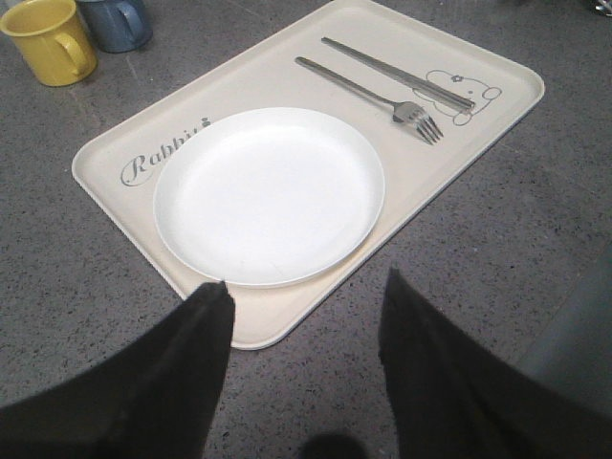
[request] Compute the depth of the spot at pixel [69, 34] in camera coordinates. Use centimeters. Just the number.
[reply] 47.2
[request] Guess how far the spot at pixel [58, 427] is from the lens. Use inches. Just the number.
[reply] 2.5
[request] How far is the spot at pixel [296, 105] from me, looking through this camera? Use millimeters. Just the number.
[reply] 463
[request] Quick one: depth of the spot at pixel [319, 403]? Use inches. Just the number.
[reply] 11.4
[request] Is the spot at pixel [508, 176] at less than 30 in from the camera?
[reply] Yes
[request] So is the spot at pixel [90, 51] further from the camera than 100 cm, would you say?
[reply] No
